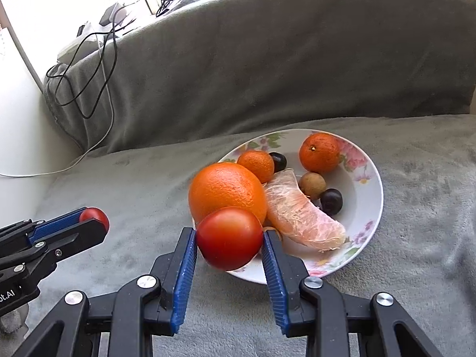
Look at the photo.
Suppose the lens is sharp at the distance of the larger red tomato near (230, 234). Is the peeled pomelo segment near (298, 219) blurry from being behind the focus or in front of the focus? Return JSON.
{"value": "behind the focus"}
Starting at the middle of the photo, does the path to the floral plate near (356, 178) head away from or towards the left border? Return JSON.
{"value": "away from"}
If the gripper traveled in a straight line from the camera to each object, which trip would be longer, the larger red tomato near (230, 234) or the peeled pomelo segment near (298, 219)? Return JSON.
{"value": "the peeled pomelo segment"}
